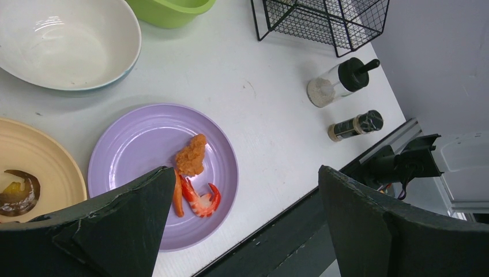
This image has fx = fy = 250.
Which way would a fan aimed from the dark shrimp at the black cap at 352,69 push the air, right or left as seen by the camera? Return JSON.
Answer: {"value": "right"}
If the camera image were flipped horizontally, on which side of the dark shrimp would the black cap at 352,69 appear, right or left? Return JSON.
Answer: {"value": "left"}
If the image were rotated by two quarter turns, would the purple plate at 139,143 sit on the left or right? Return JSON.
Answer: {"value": "right"}
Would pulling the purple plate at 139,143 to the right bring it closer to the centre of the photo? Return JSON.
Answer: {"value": "yes"}
